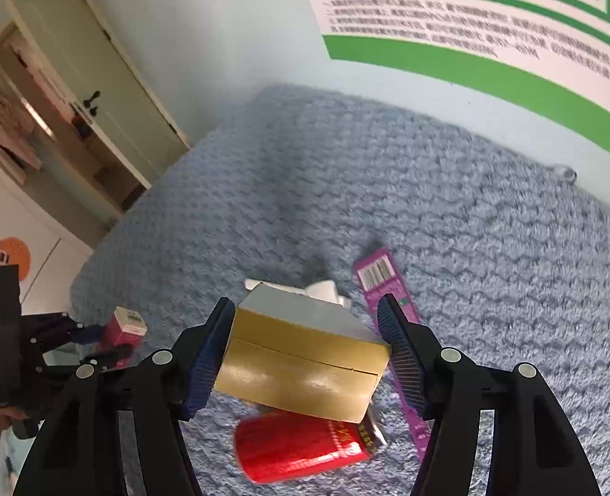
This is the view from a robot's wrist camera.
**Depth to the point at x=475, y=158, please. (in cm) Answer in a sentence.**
From the viewpoint of this photo, the point at x=475, y=158 is 30.5 cm away.

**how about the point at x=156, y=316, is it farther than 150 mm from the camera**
Yes.

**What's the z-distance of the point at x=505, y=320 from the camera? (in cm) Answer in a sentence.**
The estimated depth of the point at x=505, y=320 from the camera is 20.6 cm.

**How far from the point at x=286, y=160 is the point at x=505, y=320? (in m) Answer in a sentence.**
The vector from the point at x=505, y=320 to the point at x=286, y=160 has a length of 0.358 m.

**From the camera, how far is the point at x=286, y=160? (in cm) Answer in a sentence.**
The camera is separated from the point at x=286, y=160 by 41.3 cm.

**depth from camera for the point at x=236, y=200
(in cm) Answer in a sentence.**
Seen from the camera, the point at x=236, y=200 lies at a depth of 40.1 cm.

